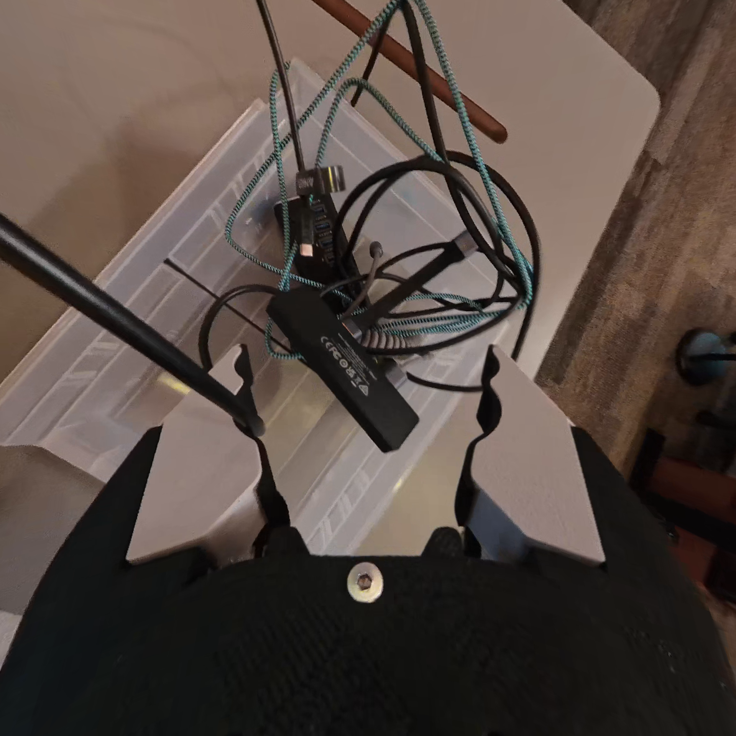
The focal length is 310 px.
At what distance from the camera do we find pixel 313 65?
0.283m

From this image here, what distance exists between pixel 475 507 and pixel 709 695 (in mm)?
38

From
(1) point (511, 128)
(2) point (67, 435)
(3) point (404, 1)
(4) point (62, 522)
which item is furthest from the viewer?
(1) point (511, 128)

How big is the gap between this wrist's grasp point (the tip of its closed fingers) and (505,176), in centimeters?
29.6

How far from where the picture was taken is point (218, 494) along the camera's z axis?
6.8 cm

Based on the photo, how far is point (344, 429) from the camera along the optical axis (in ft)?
0.984

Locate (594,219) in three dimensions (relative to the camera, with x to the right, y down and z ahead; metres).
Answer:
(0.258, -0.169, 0.351)

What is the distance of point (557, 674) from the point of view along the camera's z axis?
41 mm

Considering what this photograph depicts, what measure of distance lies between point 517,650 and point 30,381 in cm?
23.9

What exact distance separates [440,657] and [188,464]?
2.56 inches

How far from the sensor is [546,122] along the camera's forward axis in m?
0.336

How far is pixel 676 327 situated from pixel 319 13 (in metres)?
1.697

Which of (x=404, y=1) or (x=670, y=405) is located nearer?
(x=404, y=1)

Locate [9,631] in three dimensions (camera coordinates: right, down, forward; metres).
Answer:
(-0.300, 0.221, 0.259)

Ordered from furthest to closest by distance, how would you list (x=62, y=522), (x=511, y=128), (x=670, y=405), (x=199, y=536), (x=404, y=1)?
(x=670, y=405) > (x=511, y=128) > (x=62, y=522) > (x=404, y=1) > (x=199, y=536)

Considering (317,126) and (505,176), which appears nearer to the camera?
(317,126)

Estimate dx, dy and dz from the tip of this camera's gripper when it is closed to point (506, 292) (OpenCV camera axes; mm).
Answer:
(117, -51, 108)

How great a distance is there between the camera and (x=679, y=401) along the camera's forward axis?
131.9cm

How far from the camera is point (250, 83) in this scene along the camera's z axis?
273 millimetres

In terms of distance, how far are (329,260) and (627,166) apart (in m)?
0.375

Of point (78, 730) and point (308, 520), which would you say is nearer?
point (78, 730)

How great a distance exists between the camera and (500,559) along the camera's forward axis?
0.220 ft

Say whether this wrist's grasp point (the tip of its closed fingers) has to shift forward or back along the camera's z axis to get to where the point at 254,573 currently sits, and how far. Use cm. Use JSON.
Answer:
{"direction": "back", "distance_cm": 10.2}

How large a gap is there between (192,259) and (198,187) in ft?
0.179

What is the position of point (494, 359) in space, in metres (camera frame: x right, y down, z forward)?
(0.048, -0.003, 0.117)

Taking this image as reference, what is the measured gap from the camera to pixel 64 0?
9.54 inches

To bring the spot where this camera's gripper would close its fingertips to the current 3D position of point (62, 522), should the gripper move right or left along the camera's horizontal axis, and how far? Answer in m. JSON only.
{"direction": "left", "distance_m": 0.250}
